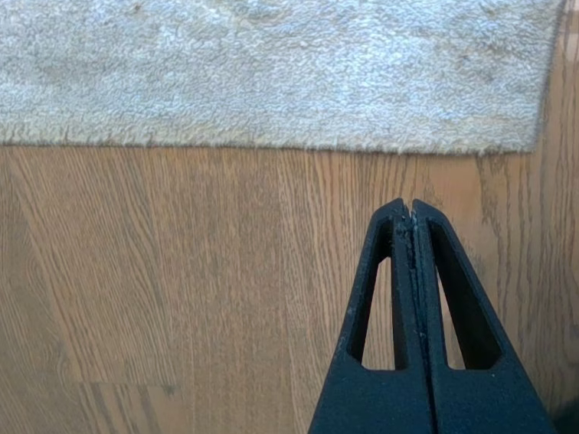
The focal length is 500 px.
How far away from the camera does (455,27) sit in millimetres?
385

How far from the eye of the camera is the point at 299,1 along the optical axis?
0.411 metres

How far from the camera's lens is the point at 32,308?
23.21 inches

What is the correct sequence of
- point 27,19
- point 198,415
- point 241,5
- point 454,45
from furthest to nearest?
point 198,415 → point 27,19 → point 241,5 → point 454,45

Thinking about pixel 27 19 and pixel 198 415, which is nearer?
pixel 27 19

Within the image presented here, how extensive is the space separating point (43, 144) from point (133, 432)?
14.27 inches

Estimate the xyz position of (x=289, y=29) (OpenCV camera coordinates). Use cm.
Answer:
(0.2, -15.4, 42.0)

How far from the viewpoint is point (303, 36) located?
41.9 cm

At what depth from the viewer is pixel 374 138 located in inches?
16.70

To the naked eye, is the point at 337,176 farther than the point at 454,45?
Yes

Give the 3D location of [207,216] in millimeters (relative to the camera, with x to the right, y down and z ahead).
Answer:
(-79, 0, 507)

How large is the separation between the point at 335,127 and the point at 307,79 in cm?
4.6

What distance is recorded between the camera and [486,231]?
0.461 m

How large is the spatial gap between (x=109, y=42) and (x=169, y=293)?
0.250m

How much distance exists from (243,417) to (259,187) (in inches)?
11.48

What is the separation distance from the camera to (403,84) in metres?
0.406

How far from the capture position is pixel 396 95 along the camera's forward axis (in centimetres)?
41.0

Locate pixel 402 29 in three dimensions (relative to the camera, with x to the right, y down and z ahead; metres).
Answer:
(0.092, -0.151, 0.397)

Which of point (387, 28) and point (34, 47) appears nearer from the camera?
point (387, 28)

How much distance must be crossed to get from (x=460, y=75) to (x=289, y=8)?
149mm

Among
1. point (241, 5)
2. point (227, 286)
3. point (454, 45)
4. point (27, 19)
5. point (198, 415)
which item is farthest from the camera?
point (198, 415)

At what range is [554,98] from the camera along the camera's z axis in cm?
40.8

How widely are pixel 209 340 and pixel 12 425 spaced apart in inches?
11.97
